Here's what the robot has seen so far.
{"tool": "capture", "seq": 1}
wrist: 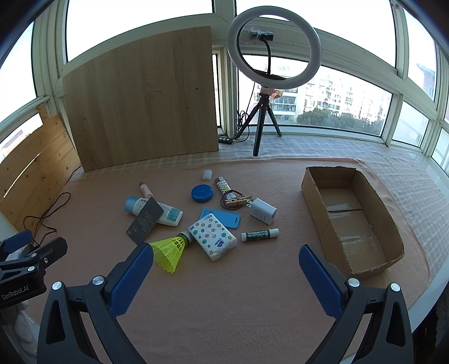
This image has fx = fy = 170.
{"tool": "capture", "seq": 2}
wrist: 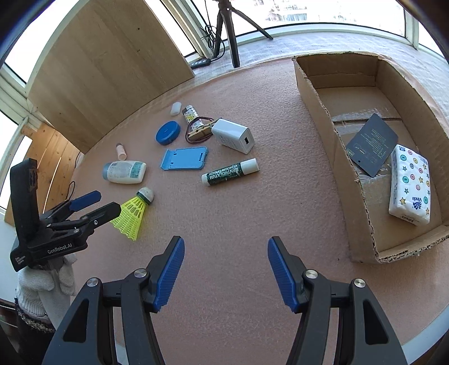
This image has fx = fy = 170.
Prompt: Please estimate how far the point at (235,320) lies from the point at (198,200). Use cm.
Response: 15.5 cm

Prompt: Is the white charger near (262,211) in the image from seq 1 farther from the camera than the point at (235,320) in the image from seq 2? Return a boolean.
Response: true

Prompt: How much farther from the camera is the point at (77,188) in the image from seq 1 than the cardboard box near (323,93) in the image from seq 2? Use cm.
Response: 25.7 cm

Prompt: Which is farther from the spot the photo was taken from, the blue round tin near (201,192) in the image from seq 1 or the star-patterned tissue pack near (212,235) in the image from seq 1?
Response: the blue round tin

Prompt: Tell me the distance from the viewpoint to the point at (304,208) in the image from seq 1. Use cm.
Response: 36.4 cm

